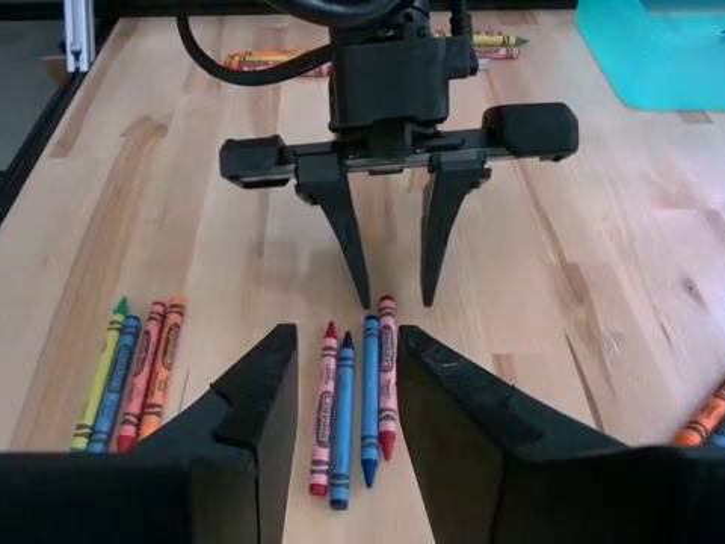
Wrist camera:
- end effector to the teal bin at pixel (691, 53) axial (meters): 0.30
- TCP delta to the yellow-green crayon at pixel (86, 423) (meters; positive means right and up and forward): [-0.12, -0.10, 0.10]
- the pink crayon at pixel (328, 352) distance from fingertips (meters): 0.16
- alignment offset from the gripper's centerline to the teal bin (meters; use signs: + is right and up): [0.27, 0.08]
